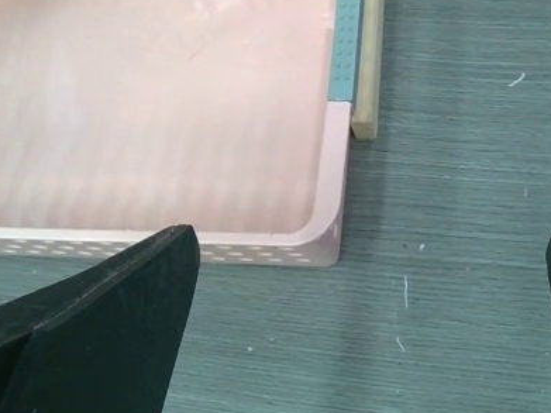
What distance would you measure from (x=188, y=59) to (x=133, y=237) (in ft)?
0.524

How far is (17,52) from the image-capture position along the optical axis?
16.89 inches

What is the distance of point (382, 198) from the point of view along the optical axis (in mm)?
332

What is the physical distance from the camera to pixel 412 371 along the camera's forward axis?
300mm

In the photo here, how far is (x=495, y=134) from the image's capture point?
1.064 feet

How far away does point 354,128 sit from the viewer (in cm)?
33.2

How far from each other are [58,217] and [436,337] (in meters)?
0.227

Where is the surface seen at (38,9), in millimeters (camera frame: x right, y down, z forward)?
(-158, -135, 436)

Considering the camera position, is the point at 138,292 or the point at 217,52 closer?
the point at 138,292

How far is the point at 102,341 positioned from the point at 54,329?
0.015 m

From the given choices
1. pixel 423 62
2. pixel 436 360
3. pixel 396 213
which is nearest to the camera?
pixel 436 360

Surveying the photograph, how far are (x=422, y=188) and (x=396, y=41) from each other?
3.79 inches

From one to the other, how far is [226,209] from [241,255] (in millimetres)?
59

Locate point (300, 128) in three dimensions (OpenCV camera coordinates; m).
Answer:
(0.016, -0.045, 0.355)

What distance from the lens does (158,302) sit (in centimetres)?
13.3

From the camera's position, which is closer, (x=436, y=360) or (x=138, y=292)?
(x=138, y=292)

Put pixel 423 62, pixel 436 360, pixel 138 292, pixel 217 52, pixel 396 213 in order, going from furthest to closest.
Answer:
pixel 217 52, pixel 423 62, pixel 396 213, pixel 436 360, pixel 138 292

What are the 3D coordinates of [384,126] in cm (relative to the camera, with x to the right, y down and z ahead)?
(6.3, -4.6, 34.5)

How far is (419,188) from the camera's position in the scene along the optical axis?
0.327m

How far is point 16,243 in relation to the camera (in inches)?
12.19

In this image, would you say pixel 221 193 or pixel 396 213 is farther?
pixel 221 193

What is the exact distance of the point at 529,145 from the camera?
0.317 m

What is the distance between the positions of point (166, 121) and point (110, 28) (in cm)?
8.5
